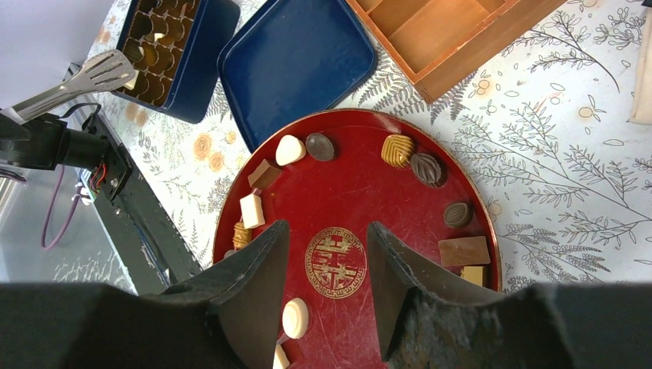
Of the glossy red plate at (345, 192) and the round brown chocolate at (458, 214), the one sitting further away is the glossy red plate.
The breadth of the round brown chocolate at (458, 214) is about 2.2 cm.
